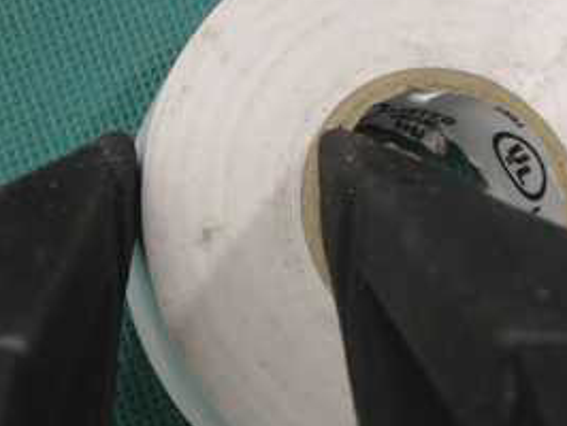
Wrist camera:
> When you look at this photo, can you tell me which of the two, the spot at pixel [135, 52] or the spot at pixel [169, 226], is positioned farther away from the camera that took it?
spot at pixel [135, 52]
> When you look at this photo, can you tell me which of the two, the spot at pixel [361, 231] or the white tape roll at pixel [408, 5], is positioned farther away from the camera that took it?
white tape roll at pixel [408, 5]
> When you look at this photo, can you tell me which of the two, the spot at pixel [156, 203] or the spot at pixel [103, 337], is positioned farther away from the camera that took it?
spot at pixel [156, 203]
